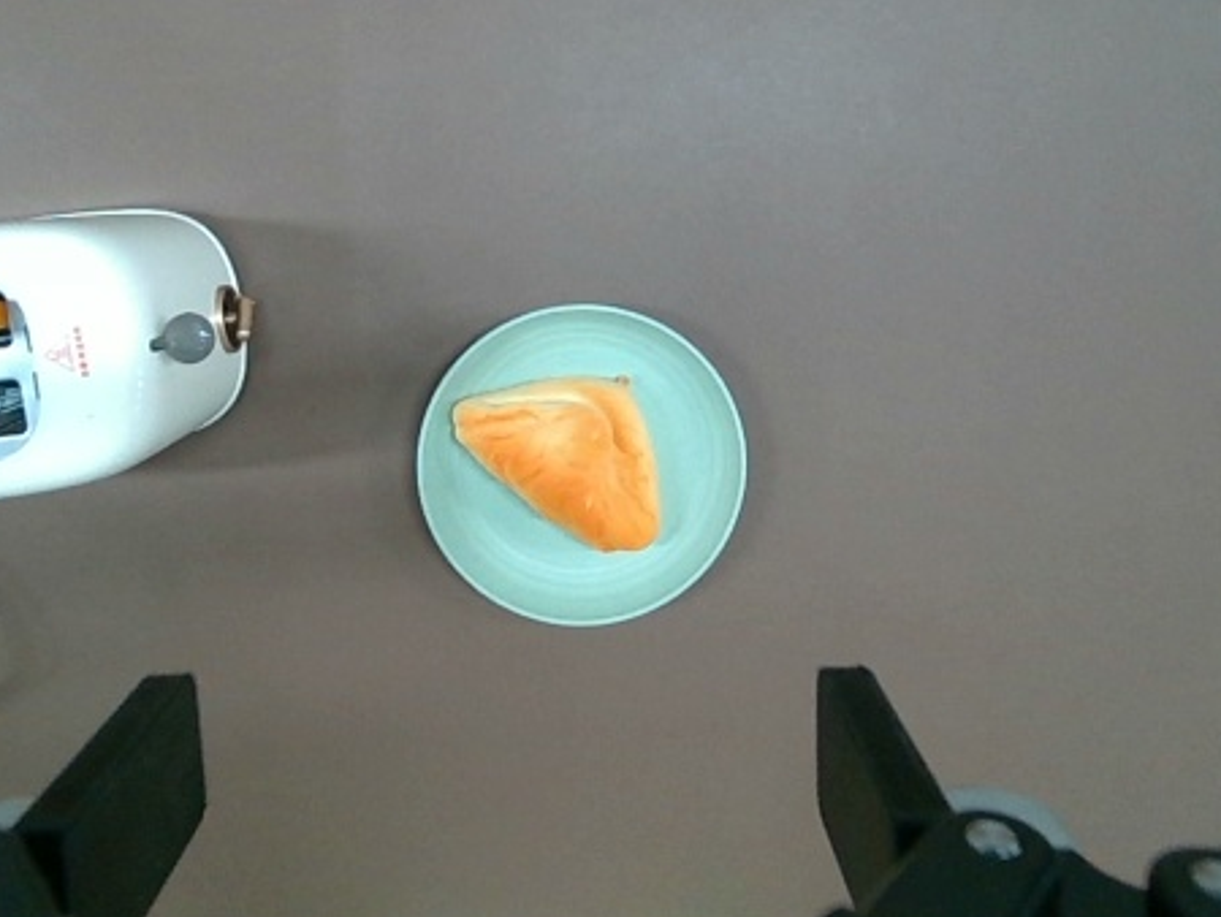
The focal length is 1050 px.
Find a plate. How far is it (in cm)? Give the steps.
Location: (503, 546)
Endpoints: (419, 465), (744, 465)
Span in the image = 744 − 419 = 325 px
Actual span ≈ 20.0 cm
Distance = focal length × actual span / span in the image = 1050 × 20.0 / 325 = 64.6 cm
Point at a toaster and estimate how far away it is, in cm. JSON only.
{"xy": [112, 356], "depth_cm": 48.4}
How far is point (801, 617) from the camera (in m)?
0.670
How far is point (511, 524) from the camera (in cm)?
65.3
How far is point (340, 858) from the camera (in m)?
0.680
